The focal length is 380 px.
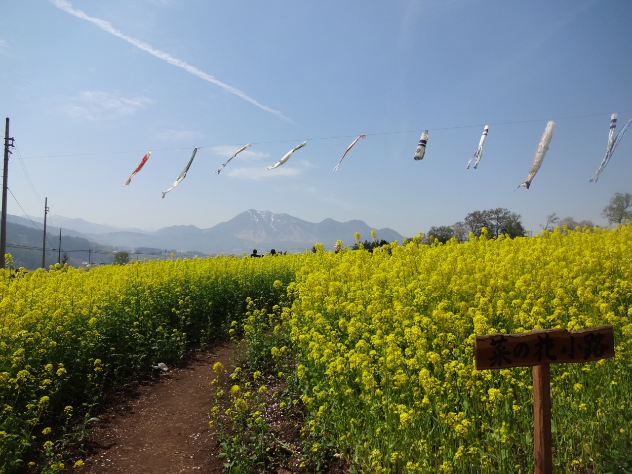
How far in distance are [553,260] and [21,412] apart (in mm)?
8101

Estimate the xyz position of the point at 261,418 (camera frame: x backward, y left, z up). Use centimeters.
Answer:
(-496, 70, -234)

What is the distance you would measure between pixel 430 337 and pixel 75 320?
5.91 m

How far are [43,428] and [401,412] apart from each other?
15.3ft

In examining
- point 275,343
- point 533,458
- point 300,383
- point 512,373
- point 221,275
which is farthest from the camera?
point 221,275

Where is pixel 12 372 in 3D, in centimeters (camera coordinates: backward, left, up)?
(-500, 394, -176)

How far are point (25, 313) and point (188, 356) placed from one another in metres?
3.19

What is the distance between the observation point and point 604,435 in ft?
10.7

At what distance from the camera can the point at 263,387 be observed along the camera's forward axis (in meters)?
4.46

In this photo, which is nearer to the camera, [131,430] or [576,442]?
[576,442]

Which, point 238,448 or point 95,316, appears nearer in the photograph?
point 238,448

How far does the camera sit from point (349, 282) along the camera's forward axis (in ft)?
23.8

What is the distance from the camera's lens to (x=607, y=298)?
527 cm

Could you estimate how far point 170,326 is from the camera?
8742 millimetres

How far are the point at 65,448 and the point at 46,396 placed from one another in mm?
712

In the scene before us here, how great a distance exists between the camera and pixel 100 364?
634 cm

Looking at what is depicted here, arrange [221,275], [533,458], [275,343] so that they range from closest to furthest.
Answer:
[533,458] → [275,343] → [221,275]

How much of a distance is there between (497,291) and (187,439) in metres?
4.69

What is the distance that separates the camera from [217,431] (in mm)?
4879

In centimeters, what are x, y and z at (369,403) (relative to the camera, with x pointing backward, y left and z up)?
(-375, -52, -162)

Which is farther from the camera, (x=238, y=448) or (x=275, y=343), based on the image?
(x=275, y=343)

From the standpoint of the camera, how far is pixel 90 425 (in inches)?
210

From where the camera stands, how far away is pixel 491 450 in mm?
3137
